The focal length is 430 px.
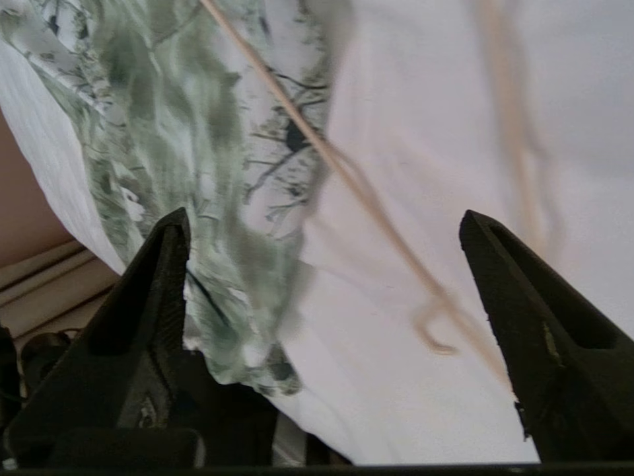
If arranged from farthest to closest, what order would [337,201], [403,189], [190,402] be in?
[190,402] → [337,201] → [403,189]

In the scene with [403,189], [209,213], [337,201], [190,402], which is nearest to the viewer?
[403,189]

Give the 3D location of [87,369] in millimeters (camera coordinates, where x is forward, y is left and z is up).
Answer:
(66, 37, -21)

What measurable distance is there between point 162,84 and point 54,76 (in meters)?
0.18

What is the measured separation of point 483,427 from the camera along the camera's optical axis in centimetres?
20.8

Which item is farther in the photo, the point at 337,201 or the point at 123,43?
the point at 123,43

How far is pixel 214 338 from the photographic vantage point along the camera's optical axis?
377 millimetres

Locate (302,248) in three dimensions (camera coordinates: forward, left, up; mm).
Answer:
(232, 8, -6)

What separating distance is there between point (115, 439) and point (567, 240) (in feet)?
0.44

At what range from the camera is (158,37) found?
22.6 centimetres

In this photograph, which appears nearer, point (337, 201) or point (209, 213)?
point (337, 201)

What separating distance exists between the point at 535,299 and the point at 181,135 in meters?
0.23

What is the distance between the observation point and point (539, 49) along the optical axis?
4.50 inches

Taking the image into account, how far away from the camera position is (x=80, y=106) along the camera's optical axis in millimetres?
435

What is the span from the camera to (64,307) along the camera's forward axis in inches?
59.48

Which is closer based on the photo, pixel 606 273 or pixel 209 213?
pixel 606 273

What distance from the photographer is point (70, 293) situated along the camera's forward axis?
154.4cm

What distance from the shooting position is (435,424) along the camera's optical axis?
232mm

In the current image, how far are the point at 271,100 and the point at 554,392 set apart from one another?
6.16 inches

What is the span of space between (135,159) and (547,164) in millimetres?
292

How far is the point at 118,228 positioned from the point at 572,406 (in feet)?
1.85

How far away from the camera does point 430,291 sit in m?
0.19

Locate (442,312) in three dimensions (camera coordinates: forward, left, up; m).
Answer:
(0.188, -0.055, -0.033)
